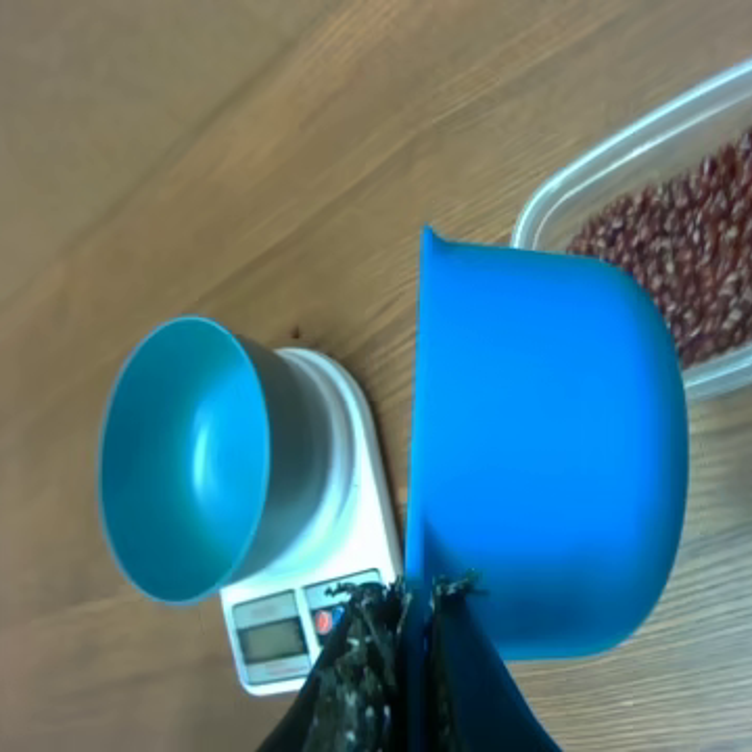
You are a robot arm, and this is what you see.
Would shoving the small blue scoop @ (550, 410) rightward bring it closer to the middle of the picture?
no
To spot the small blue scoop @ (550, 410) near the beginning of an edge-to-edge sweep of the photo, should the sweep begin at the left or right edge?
right
